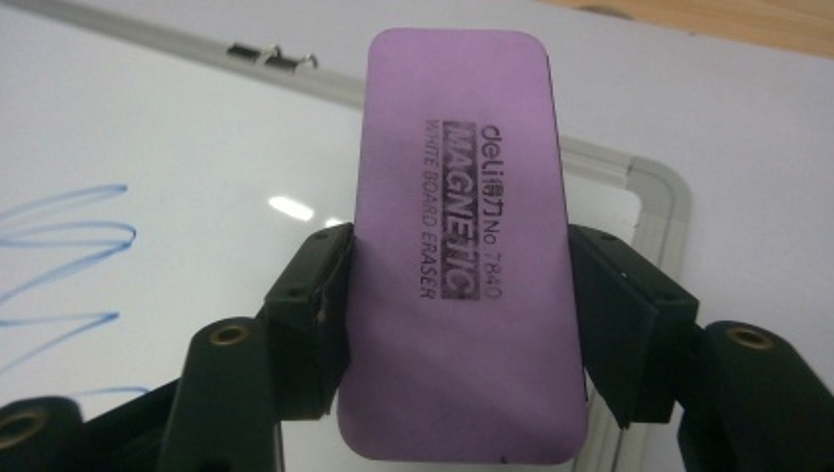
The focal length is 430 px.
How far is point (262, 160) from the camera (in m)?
0.197
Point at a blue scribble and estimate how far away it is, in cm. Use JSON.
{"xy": [26, 235], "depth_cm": 18.8}
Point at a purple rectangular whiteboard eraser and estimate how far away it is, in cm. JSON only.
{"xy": [461, 392], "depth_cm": 8.0}
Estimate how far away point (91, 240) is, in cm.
18.4
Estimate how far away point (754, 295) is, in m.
0.158
